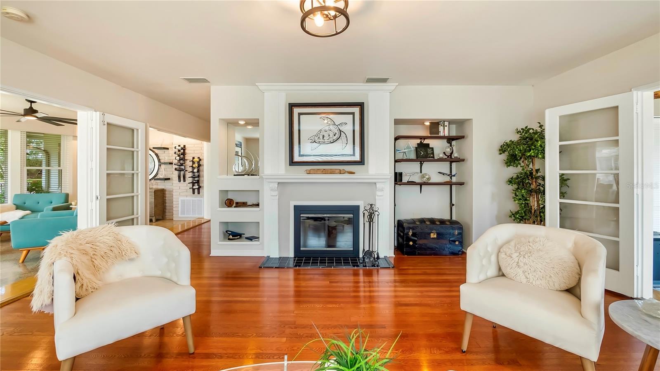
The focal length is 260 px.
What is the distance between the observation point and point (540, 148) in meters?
3.06

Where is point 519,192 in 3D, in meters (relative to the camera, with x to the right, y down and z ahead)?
(2.40, 0.09, 3.32)

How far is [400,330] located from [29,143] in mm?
7526

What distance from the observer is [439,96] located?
367 cm

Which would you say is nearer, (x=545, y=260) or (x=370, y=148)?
(x=545, y=260)

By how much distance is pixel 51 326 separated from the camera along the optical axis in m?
1.96

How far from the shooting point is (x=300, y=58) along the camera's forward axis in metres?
2.77

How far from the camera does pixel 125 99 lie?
145 inches

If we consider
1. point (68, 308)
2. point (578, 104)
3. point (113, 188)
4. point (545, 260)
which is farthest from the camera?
point (113, 188)

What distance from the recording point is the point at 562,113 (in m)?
2.89

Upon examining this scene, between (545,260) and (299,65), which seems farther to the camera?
(299,65)

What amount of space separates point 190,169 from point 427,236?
6101 millimetres

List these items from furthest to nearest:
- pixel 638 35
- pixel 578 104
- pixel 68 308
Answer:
pixel 578 104 → pixel 638 35 → pixel 68 308

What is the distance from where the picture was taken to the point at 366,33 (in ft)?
7.57

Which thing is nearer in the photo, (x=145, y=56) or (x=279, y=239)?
(x=145, y=56)

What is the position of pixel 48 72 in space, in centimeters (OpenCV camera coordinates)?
(-291, -117, 271)

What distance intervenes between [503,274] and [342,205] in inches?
81.9

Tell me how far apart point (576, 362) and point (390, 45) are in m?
2.74

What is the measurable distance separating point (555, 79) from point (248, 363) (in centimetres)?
442

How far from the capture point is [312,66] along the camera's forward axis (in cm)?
298

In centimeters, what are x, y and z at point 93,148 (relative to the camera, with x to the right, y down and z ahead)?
(-289, -46, 321)

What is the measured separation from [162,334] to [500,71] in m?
4.22

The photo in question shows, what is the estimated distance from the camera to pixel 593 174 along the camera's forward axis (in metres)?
2.73
